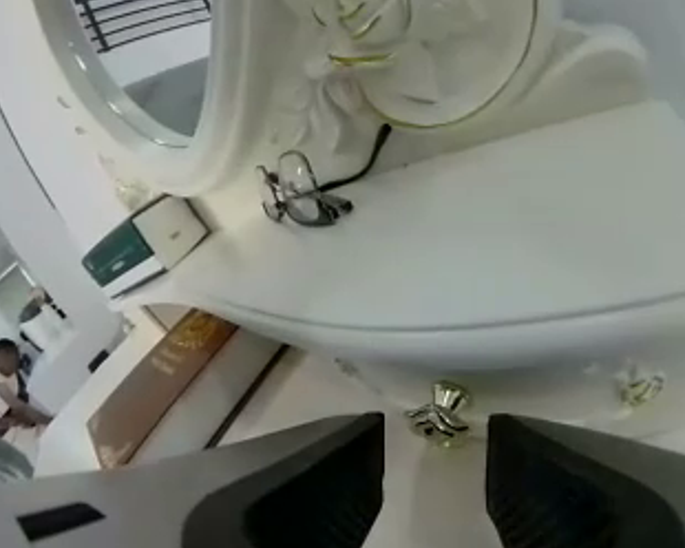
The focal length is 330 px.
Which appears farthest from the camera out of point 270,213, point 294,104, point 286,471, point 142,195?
point 142,195

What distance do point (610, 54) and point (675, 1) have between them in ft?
0.182

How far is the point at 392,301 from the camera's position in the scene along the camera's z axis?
0.318 ft

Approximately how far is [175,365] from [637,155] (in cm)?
33.4

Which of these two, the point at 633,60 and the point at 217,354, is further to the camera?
the point at 217,354

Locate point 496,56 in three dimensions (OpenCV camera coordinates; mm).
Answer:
(67, -103, 125)

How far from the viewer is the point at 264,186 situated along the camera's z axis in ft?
0.953

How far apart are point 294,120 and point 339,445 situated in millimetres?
217

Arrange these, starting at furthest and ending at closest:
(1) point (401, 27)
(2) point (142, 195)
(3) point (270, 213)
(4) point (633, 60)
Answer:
(2) point (142, 195), (3) point (270, 213), (1) point (401, 27), (4) point (633, 60)

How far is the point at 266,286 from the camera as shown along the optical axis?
165mm

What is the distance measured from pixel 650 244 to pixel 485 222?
0.053m

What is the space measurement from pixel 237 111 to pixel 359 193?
4.89 inches

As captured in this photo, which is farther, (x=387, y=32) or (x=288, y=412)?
(x=288, y=412)

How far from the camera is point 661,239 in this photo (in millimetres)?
52

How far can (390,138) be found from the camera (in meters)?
0.198

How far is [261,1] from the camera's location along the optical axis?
0.566 ft

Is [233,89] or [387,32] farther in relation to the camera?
[233,89]

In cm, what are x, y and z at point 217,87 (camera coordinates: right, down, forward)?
(-10.2, -13.9, 23.9)

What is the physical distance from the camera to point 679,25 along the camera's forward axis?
83mm

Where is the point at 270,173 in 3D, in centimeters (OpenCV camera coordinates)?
(-6.2, -8.3, 28.1)

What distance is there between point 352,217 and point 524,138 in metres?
0.098

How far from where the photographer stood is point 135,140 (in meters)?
0.409

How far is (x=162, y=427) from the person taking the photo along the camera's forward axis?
220mm
